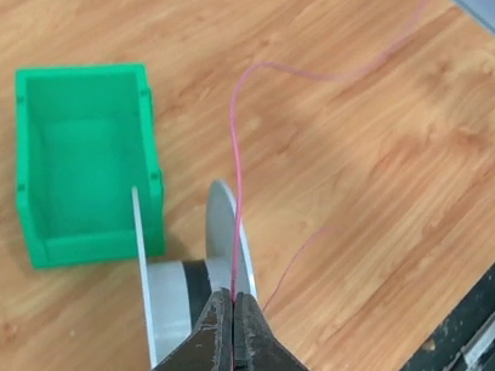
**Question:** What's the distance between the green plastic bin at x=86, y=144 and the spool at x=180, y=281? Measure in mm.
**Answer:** That's roughly 250 mm.

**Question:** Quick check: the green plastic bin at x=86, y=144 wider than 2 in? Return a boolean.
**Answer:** True

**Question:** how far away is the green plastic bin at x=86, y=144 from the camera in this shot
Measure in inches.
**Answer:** The camera is 21.7 in from the green plastic bin at x=86, y=144.

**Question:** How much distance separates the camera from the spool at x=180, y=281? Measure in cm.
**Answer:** Roughly 37.1 cm from the viewpoint.

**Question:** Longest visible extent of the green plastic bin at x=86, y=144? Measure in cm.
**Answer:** It measures roughly 18.4 cm.

